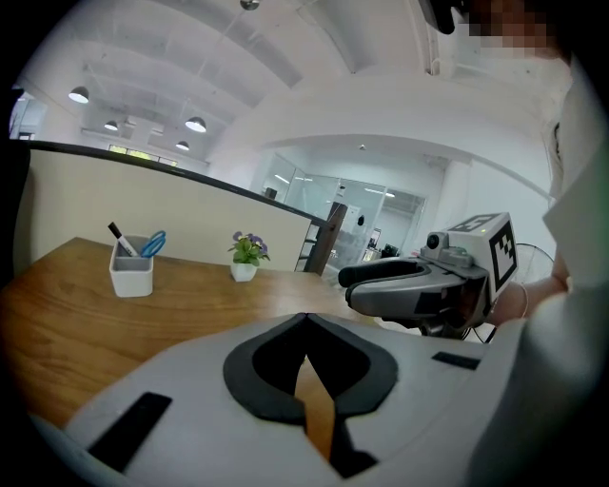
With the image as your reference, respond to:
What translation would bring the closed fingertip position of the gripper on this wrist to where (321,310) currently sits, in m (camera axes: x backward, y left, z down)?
(-0.306, -0.040, 0.156)

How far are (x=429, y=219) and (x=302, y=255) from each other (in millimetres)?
2867

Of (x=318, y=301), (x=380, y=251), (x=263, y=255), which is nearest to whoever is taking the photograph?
(x=263, y=255)

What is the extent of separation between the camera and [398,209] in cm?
339.3

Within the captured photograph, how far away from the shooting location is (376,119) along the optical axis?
1345 millimetres

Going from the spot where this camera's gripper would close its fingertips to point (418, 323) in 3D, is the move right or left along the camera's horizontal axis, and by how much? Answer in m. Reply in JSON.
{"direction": "right", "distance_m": 0.110}

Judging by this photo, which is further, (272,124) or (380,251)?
(380,251)

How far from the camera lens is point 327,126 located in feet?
5.682

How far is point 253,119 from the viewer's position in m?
2.886

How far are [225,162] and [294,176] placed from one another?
2155mm

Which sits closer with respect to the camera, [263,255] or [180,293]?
[180,293]

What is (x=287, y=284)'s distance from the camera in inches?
19.92

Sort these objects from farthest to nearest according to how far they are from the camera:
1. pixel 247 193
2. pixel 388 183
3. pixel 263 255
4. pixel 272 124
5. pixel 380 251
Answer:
1. pixel 380 251
2. pixel 388 183
3. pixel 272 124
4. pixel 247 193
5. pixel 263 255

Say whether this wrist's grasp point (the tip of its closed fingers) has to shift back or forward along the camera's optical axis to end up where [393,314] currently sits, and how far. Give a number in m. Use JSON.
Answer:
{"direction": "back", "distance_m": 0.021}

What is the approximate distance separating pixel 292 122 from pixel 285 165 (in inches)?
65.82

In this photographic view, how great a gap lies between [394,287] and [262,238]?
30.40 inches

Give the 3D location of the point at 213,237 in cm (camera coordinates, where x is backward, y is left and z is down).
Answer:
(-57.0, 40.4, -2.3)

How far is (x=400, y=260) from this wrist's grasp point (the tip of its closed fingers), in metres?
0.115

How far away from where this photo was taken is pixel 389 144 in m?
1.423

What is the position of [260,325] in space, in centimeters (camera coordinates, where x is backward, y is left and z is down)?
(-8.0, 2.8, 5.2)

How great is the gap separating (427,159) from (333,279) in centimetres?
338.0

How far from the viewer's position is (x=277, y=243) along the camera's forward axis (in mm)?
912

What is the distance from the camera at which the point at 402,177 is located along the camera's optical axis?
2732 millimetres

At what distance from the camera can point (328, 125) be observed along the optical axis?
1.723m

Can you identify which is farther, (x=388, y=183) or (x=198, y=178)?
(x=388, y=183)

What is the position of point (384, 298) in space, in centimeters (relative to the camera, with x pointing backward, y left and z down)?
(-9.2, -5.7, 4.0)

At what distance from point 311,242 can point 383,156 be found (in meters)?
3.129
